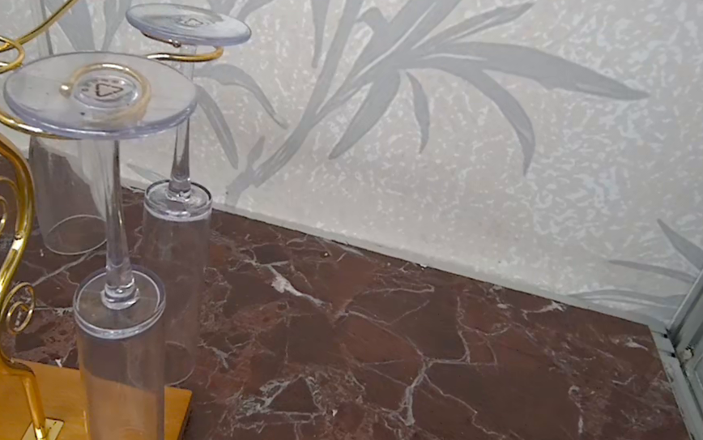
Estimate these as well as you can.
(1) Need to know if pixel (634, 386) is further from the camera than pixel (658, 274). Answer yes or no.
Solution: No
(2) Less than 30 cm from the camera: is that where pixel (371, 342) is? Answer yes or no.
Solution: No
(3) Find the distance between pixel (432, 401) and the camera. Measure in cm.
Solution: 56 cm
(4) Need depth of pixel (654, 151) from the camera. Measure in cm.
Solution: 64 cm
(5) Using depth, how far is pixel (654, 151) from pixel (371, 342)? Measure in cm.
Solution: 38 cm
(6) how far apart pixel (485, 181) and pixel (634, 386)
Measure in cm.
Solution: 26 cm
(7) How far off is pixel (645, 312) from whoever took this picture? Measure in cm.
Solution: 74 cm
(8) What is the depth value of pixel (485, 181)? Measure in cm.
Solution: 70 cm
